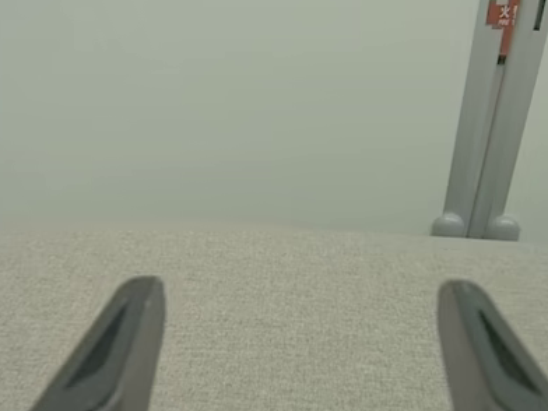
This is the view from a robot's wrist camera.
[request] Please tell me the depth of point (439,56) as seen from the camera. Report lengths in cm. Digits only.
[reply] 77.9
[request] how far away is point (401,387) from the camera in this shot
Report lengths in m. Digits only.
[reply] 0.337
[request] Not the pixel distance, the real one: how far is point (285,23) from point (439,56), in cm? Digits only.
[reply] 17.6
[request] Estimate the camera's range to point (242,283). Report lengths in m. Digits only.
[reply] 0.430
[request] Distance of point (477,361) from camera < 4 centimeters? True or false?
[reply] false
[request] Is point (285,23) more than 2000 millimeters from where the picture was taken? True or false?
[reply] false
